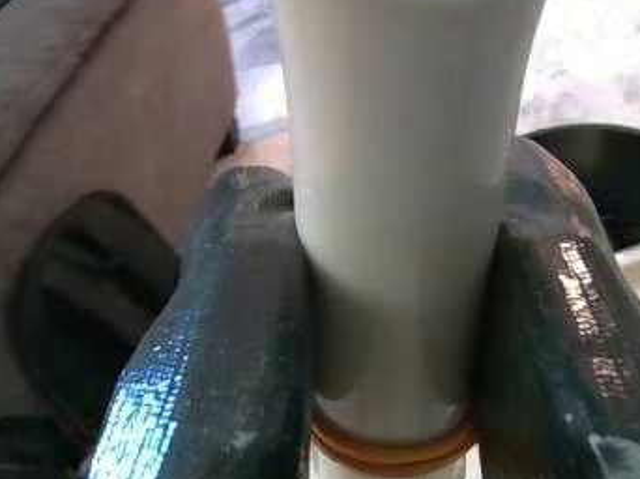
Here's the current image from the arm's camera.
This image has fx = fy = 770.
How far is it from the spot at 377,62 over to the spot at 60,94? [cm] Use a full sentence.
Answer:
A straight line from the spot at 377,62 to the spot at 60,94 would be 99.5 centimetres long.
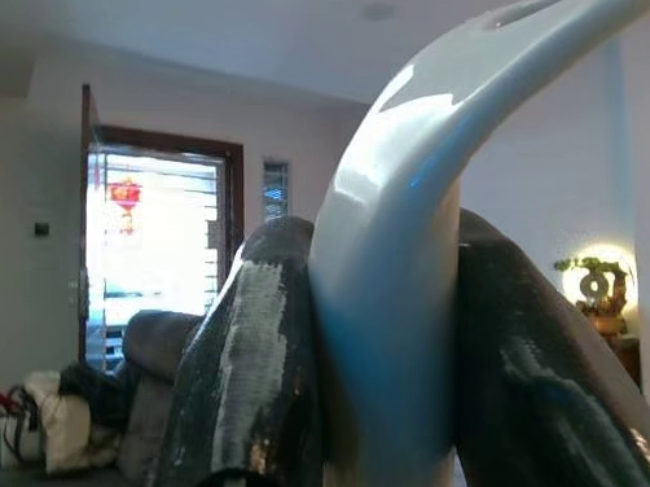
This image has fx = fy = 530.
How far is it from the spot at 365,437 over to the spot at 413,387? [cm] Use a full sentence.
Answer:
A straight line from the spot at 365,437 to the spot at 413,387 would be 1.0 centimetres long.
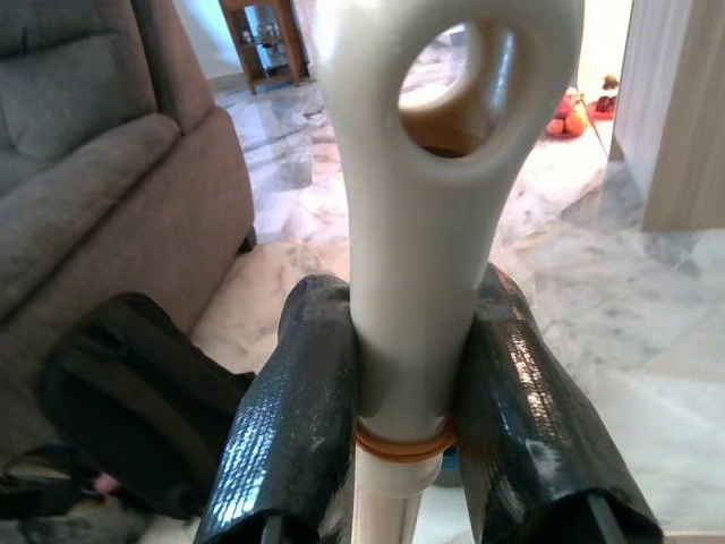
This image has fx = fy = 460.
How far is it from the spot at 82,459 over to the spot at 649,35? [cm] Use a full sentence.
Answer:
A straight line from the spot at 82,459 to the spot at 649,35 would be 155.7 centimetres long.
